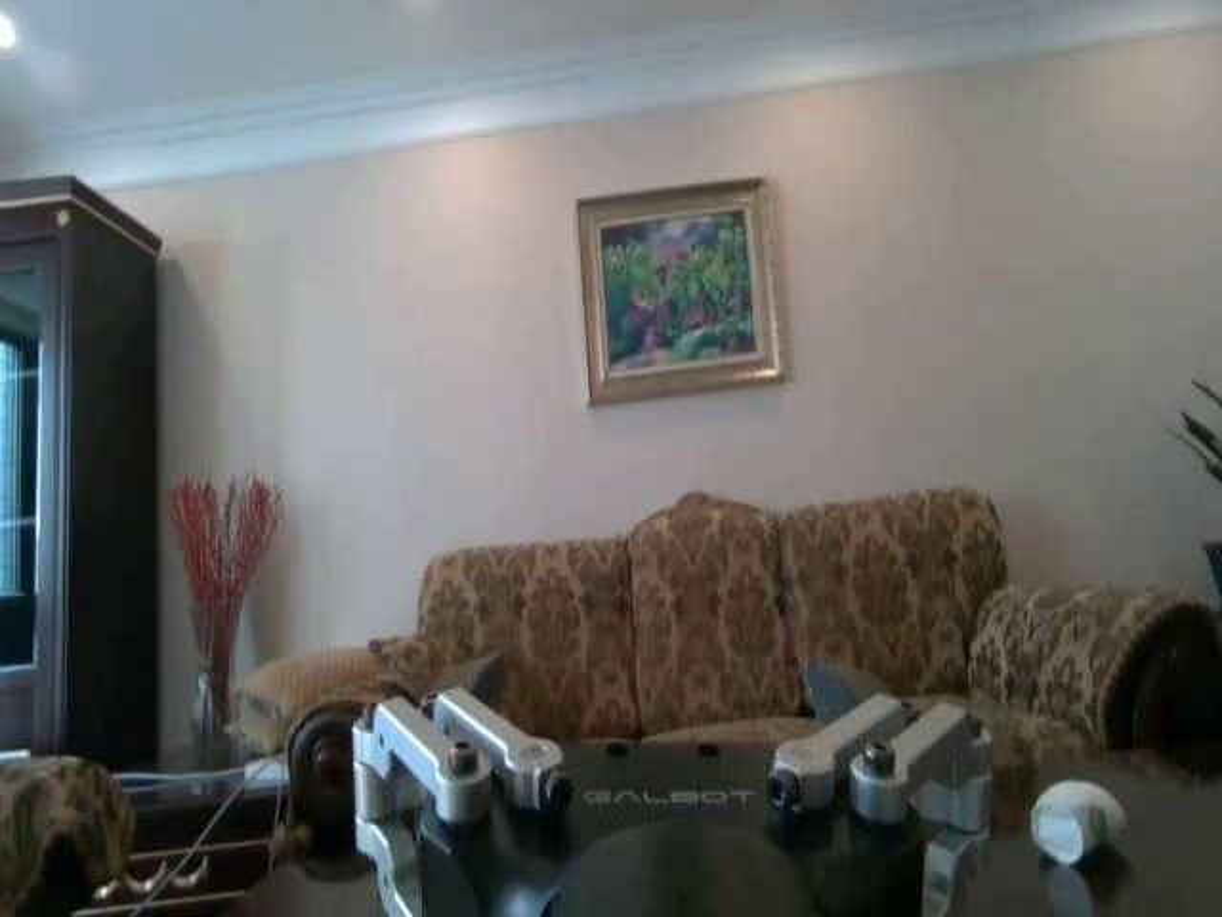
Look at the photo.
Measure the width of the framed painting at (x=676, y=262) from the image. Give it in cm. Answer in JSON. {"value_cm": 78.6}
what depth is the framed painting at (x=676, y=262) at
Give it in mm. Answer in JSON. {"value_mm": 2604}
